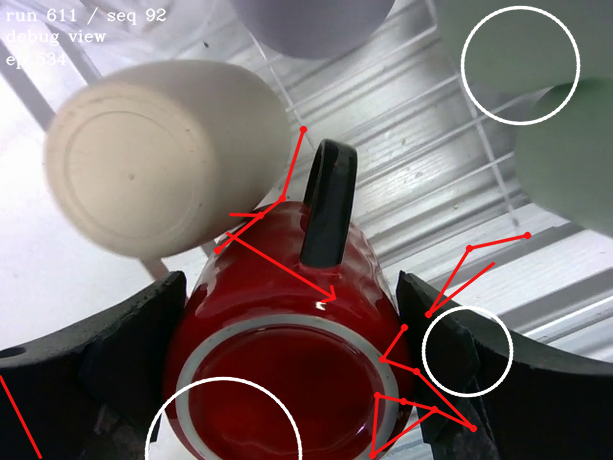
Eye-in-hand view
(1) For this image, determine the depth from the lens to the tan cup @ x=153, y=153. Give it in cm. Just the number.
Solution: 10.7
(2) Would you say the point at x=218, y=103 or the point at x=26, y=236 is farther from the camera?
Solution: point at x=26, y=236
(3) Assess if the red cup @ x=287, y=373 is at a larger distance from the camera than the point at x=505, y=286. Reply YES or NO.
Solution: NO
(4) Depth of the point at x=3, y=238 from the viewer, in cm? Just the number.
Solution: 27.9
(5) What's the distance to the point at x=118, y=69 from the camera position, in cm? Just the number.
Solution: 23.9
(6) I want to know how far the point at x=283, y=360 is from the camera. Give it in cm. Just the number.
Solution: 10.3
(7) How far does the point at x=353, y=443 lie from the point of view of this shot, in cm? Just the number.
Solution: 11.0
